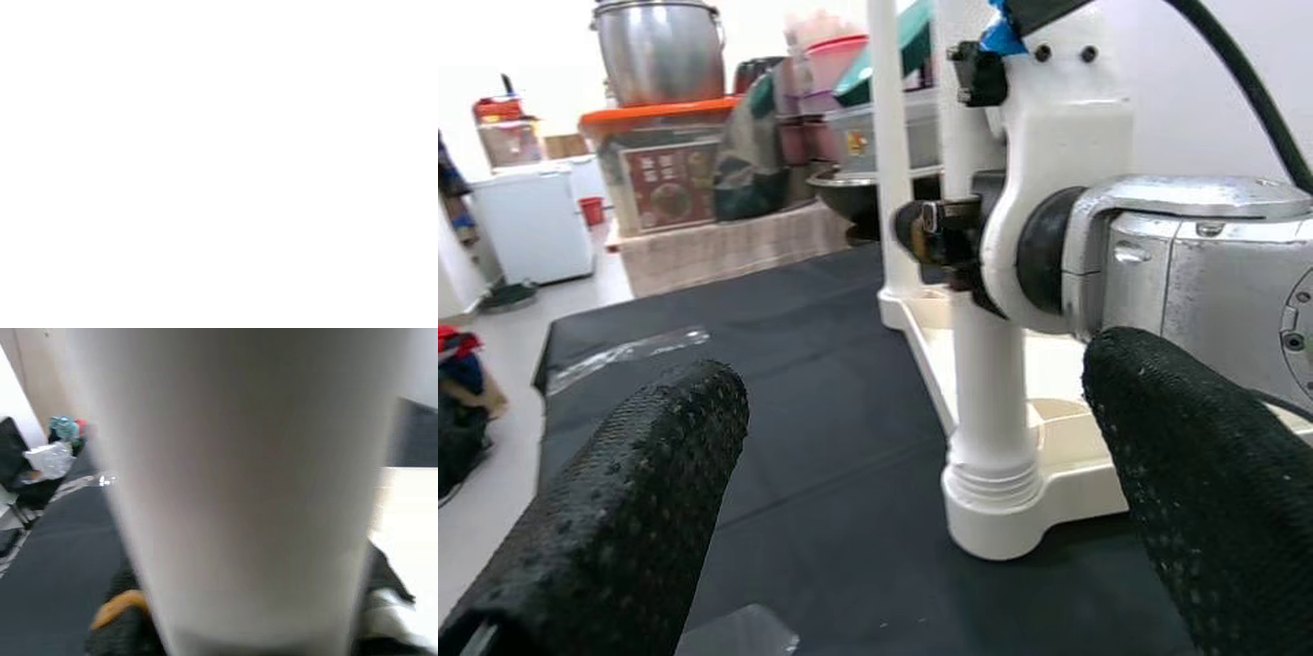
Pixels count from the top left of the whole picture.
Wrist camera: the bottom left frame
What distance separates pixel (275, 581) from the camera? Its depth is about 5.4 centimeters.
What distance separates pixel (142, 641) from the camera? Its depth is about 6.6 centimeters.
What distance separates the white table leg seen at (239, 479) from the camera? Its depth is about 4.6 centimeters.
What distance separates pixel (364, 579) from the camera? Its depth is about 6.4 centimeters.
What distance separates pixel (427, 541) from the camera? Its depth is about 27.4 centimeters.
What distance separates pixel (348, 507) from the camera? Its depth is about 4.6 centimeters.
